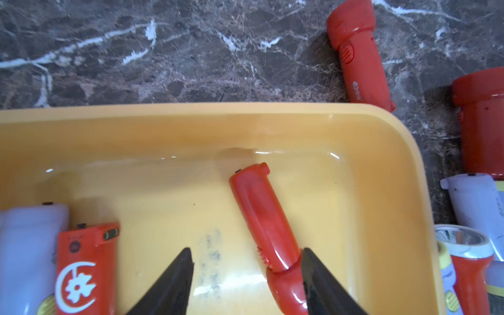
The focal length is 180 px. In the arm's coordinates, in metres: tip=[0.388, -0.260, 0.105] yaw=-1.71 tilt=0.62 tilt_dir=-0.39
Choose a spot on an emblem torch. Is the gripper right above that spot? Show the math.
Emblem torch: pixel (84, 258)
Going straight down, the gripper lands at: (232, 220)
Error right in the picture ~ -0.116 m
Error up in the picture ~ -0.018 m
Picture right, in the arm's axes = (cos(yaw), sin(yaw)) = (cos(-1.71), sin(-1.71)) = (-0.139, -0.990)
Picture up, in the arm's axes = (-sin(yaw), cos(yaw)) = (0.990, -0.139)
Move = error right * picture right + error up * picture up = -0.116 * (-0.139, -0.990) + (-0.018) * (0.990, -0.139) = (-0.002, 0.117) m
New position = tip + move = (0.388, -0.260) + (-0.002, 0.117) = (0.386, -0.143) m
Distance to move = sqrt((-0.002)**2 + 0.117**2) = 0.117 m
Lined up (within 0.02 m)? 0.117 >= 0.02, so no
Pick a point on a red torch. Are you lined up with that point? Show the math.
Red torch: pixel (264, 217)
Going straight down, the gripper lands at: (232, 220)
Error right in the picture ~ 0.025 m
Error up in the picture ~ 0.008 m
Picture right, in the arm's axes = (cos(yaw), sin(yaw)) = (cos(-1.71), sin(-1.71)) = (-0.139, -0.990)
Picture up, in the arm's axes = (-sin(yaw), cos(yaw)) = (0.990, -0.139)
Move = error right * picture right + error up * picture up = 0.025 * (-0.139, -0.990) + 0.008 * (0.990, -0.139) = (0.004, -0.026) m
New position = tip + move = (0.388, -0.260) + (0.004, -0.026) = (0.392, -0.286) m
Distance to move = sqrt(0.004**2 + (-0.026)**2) = 0.026 m
Lined up (within 0.02 m)? 0.026 >= 0.02, so no
